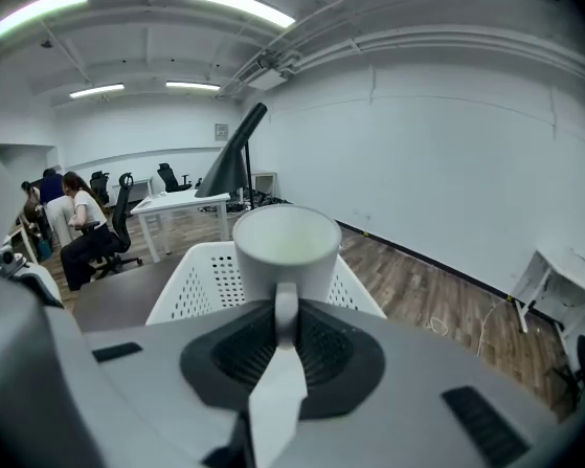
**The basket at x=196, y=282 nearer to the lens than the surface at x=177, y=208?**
Yes

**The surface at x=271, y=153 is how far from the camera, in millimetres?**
3719 mm

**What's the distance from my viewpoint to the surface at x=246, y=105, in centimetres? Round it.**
399 cm

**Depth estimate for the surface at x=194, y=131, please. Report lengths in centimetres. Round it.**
361 cm

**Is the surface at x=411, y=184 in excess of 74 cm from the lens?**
Yes

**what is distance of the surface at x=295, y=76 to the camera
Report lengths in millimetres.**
2464 mm

